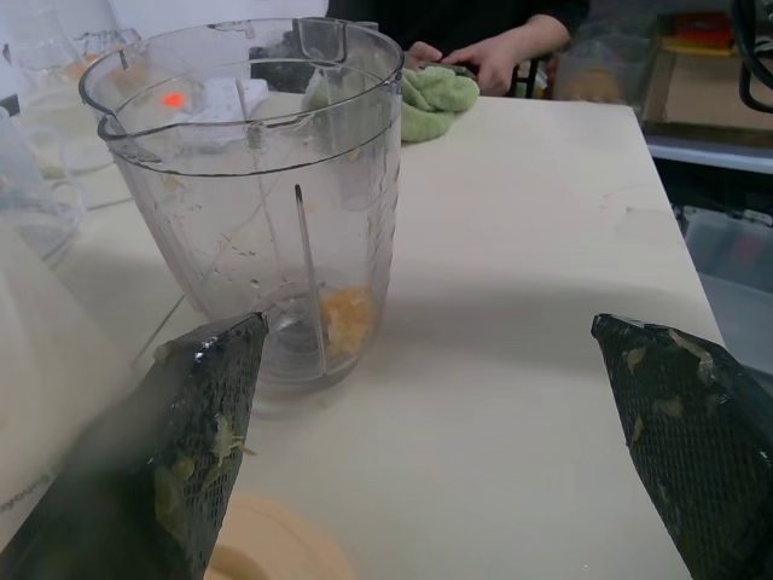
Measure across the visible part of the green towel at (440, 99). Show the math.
True size ≈ 7.7 cm
Endpoints: (440, 67), (440, 135)
Size in pixels = 135 - 67 = 68 px
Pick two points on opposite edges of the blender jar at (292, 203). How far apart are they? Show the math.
True size ≈ 11.7 cm
Endpoints: (135, 197), (395, 207)
Size in pixels = √((395 - 135)² + (207 - 197)²) = 260 px
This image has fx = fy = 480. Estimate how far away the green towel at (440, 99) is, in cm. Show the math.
Depth = focal length × true size / size in pixels = 480 × 7.7 / 68 = 54.4 cm
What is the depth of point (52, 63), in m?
0.45
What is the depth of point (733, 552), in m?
0.06
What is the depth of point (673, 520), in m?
0.07
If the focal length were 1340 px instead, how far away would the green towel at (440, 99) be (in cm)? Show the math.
Depth = focal length × true size / size in pixels = 1340 × 7.7 / 68 = 151.7 cm
